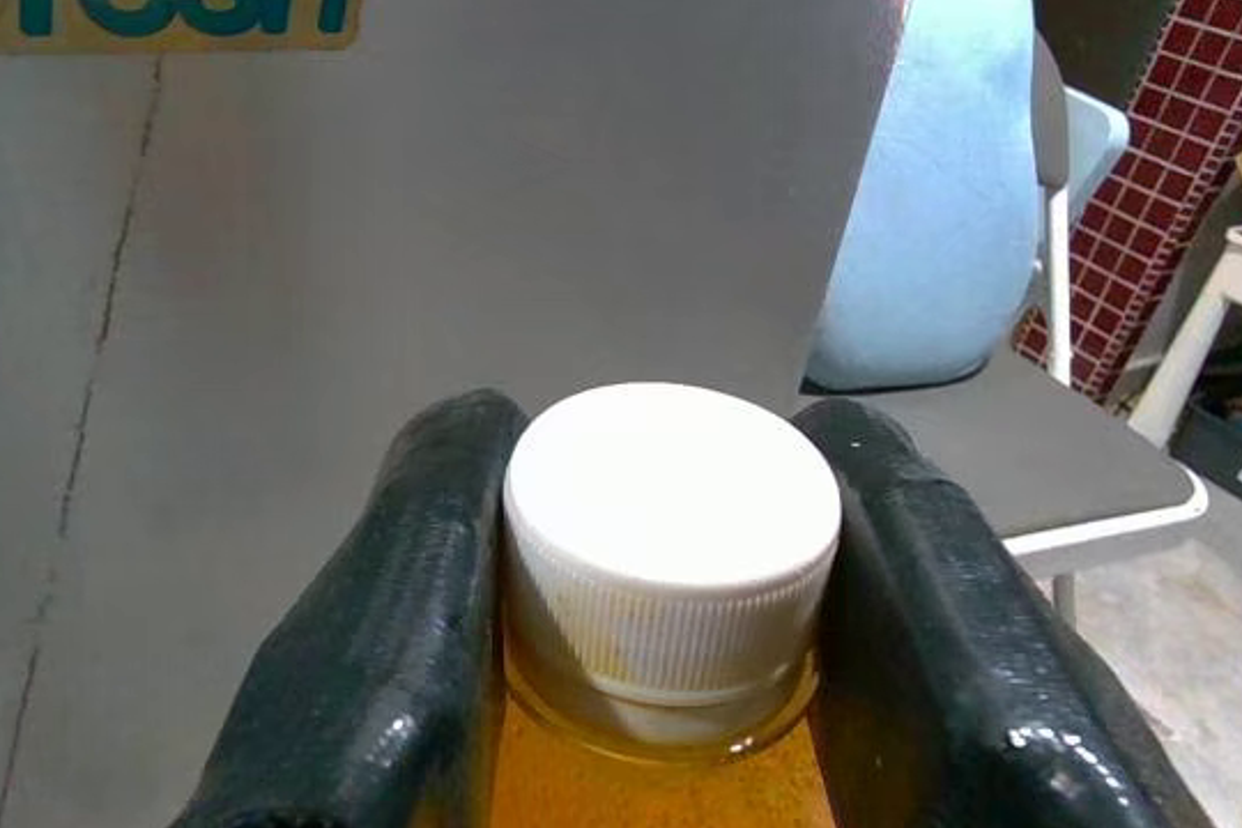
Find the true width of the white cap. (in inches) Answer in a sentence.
To grasp the white cap, the gripper must open about 1 in.
